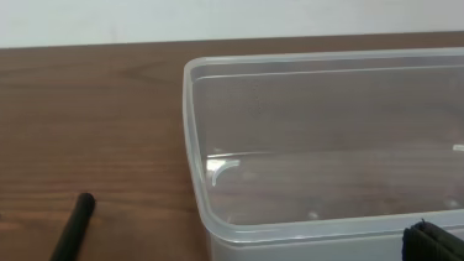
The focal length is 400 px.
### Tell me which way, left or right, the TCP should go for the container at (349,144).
Pretty sure it's right.

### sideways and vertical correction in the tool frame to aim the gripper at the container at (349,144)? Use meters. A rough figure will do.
It's 0.14 m right and 0.14 m down.

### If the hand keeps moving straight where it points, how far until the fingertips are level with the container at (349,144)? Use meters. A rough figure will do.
Close to 0.27 m.

